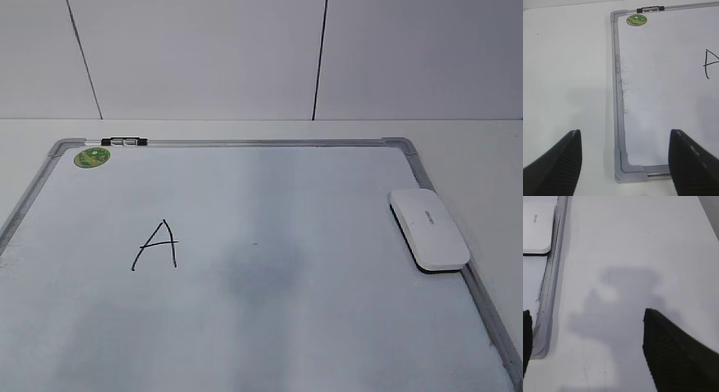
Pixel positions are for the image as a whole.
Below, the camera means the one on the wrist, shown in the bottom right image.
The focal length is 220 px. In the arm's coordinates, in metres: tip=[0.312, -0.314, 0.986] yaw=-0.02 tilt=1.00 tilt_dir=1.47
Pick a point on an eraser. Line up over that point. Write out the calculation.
Eraser: pixel (535, 227)
Going straight down, the gripper lands at: (565, 378)
Offset right in the image ≈ -0.065 m
Offset up in the image ≈ 0.243 m
Image right, in the arm's axes = (cos(yaw), sin(yaw)) = (cos(-0.02), sin(-0.02)) = (1.000, -0.020)
Image up, in the arm's axes = (-sin(yaw), cos(yaw)) = (0.020, 1.000)
Move = offset right × image right + offset up × image up = -0.065 × (1.000, -0.020) + 0.243 × (0.020, 1.000) = (-0.060, 0.244) m
New position = tip + move = (0.312, -0.314) + (-0.060, 0.244) = (0.252, -0.070) m
Length of the move = √((-0.060)² + 0.244²) = 0.251 m
Lined up before the move (within 0.02 m)? 0.251 ≥ 0.02, so no
